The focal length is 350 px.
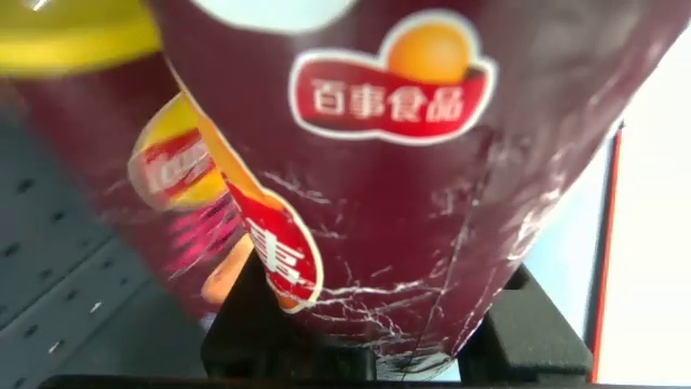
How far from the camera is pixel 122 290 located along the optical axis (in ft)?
0.816

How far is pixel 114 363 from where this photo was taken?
0.786 feet

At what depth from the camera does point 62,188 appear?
0.193m

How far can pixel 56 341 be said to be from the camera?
0.223m

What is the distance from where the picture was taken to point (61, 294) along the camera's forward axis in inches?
8.45

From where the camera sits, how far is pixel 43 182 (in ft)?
0.604

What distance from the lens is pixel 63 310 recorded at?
0.219 m
